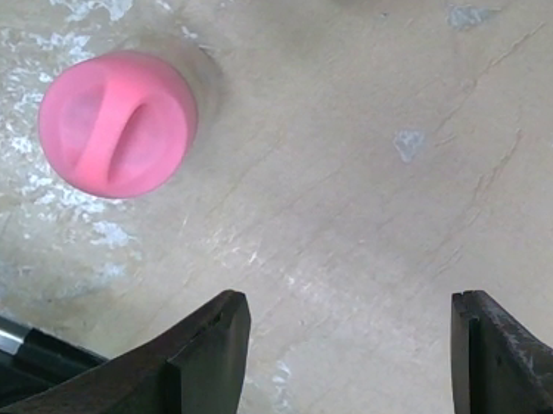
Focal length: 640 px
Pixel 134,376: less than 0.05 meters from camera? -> no
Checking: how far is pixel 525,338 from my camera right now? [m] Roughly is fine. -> I'd say 0.11 meters.
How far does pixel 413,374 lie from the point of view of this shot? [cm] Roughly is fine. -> Roughly 36 centimeters from the viewpoint.
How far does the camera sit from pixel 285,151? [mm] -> Estimated at 323 millimeters.
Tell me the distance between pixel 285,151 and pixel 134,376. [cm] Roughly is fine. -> ~23 centimeters
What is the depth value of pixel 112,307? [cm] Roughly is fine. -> Roughly 34 centimeters.
